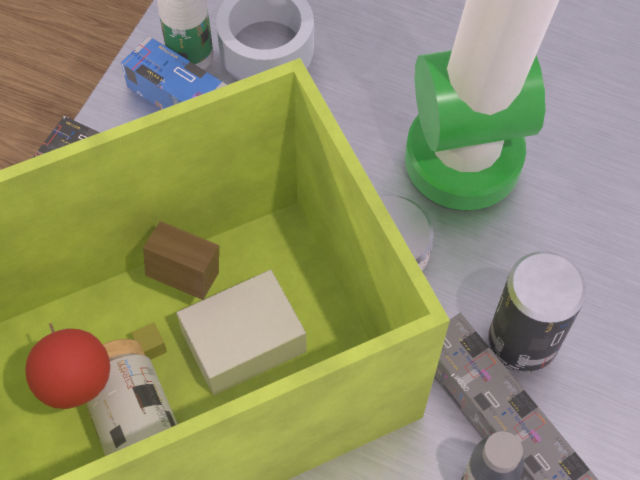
Which one is more distant from the lens: the block at (150, 341) or the bottle at (496, 459)? Answer in a sentence. -> The block is further.
Now find how far the can at (536, 310) is from the box at (242, 332). Answer in a sentence. -> My estimate is 258 millimetres.
how far away is pixel (410, 219) from the camera in this shot
Answer in a sentence. -> Its depth is about 1047 millimetres.
